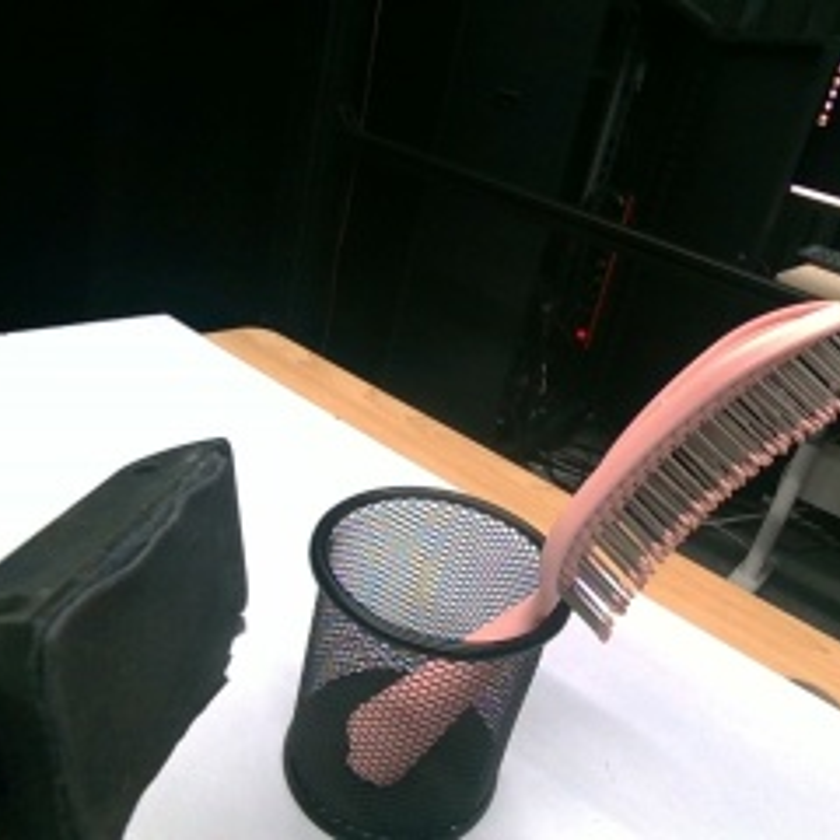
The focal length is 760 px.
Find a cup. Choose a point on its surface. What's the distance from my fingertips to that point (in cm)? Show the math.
Where the fingertips would meet: pixel (576, 464), depth: about 11.2 cm
Cup: pixel (411, 691), depth: about 23.2 cm
Ahead = object depth - fingertip depth = 23.2 - 11.2 = 12.0 cm
Right of the fingertips: about -4.1 cm
Down from the fingertips: about 7.6 cm
Total distance = sqrt(ahead^2 + right^2 + down^2) = sqrt(12.0^2 + (-4.1)^2 + 7.6^2) = 14.8 cm
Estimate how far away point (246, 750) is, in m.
0.284
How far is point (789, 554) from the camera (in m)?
1.932
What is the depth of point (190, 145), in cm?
131.7
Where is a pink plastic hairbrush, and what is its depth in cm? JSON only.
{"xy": [792, 369], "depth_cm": 19.2}
